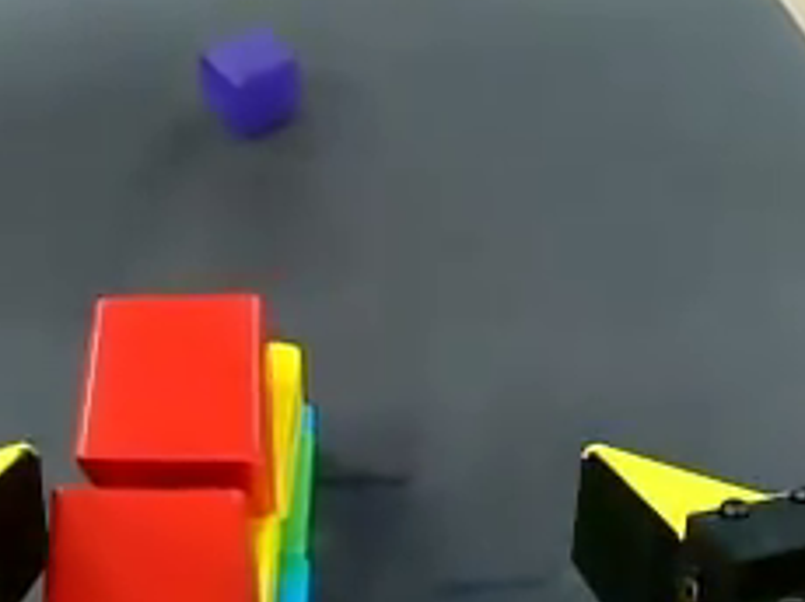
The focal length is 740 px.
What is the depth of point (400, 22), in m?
0.381
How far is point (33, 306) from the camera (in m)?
0.256
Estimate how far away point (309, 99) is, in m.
0.338
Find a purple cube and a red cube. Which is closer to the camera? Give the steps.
Purple cube: at (250, 75), depth ≈ 30.2 cm
Red cube: at (180, 383), depth ≈ 11.0 cm
Compare the depths: 11.0 < 30.2
Closer: red cube
